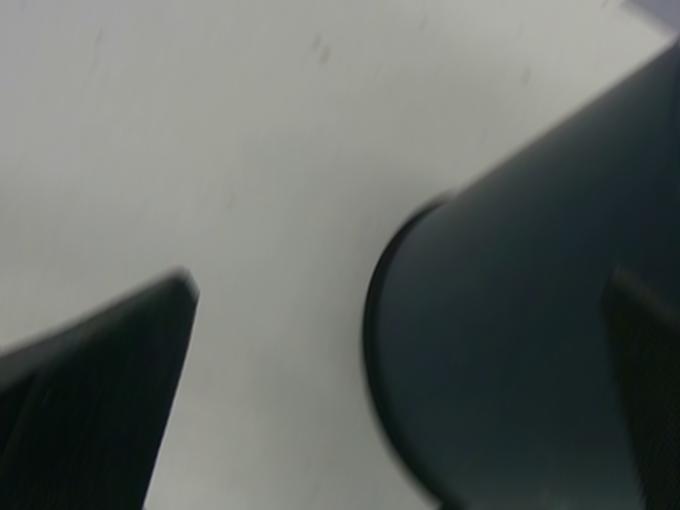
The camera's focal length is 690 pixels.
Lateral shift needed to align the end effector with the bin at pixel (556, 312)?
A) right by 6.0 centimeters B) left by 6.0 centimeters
A
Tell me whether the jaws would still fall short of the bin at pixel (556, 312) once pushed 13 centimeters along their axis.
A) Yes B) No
B
